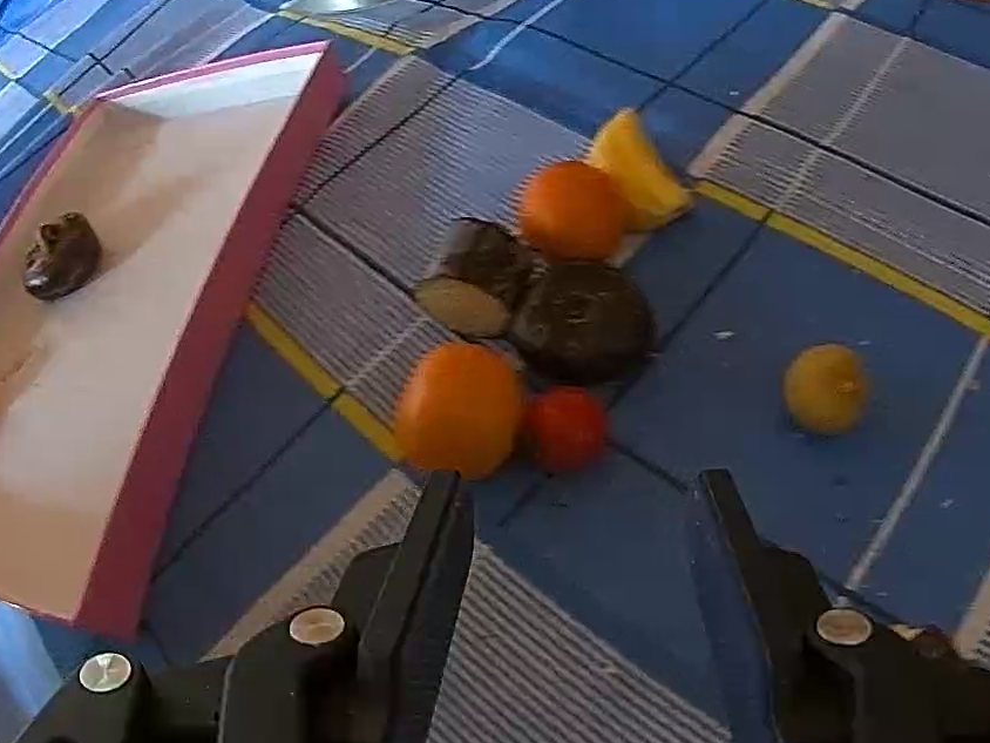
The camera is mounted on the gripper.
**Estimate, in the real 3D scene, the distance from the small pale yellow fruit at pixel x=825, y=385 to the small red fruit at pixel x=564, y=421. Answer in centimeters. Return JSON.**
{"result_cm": 7.8}

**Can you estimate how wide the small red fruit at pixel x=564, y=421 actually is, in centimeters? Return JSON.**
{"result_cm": 2.4}

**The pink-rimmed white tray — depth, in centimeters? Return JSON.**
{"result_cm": 22.6}

